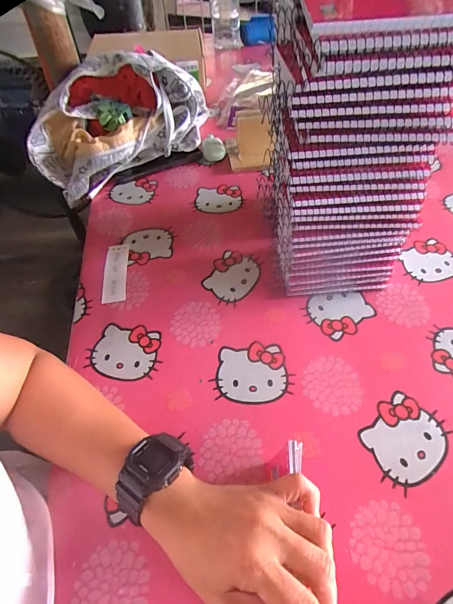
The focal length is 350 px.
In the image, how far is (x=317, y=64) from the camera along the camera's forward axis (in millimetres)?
259

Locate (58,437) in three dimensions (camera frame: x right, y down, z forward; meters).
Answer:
(-0.143, 0.115, 0.295)

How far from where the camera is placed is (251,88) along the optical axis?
2.599 feet

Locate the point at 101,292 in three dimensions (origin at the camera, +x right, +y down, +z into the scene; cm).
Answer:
(-17.0, -1.4, 47.0)

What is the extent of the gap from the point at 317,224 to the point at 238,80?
684 millimetres

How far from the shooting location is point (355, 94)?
0.275 metres

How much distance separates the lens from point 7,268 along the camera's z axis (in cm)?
164.4

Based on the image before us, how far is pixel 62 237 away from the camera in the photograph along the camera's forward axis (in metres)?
1.566

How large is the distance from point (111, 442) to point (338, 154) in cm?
31.6

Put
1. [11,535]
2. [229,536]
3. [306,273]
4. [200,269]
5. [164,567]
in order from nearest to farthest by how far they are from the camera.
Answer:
[229,536] → [11,535] → [164,567] → [306,273] → [200,269]

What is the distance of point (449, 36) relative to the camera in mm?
247

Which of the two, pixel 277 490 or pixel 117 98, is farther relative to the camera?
pixel 117 98

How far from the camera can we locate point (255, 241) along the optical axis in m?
0.523

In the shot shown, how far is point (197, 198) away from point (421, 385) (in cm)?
42.5

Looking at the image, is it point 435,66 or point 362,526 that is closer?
point 435,66

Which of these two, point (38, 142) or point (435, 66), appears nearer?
point (435, 66)

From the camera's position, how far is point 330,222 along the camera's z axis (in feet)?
1.204

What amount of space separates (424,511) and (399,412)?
0.089 meters

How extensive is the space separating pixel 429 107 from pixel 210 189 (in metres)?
0.372

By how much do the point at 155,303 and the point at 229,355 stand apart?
12.5cm

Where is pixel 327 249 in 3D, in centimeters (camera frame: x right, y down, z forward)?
(11.5, -6.1, 39.8)

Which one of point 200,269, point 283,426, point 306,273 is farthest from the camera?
point 200,269

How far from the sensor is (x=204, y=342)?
42.2 cm
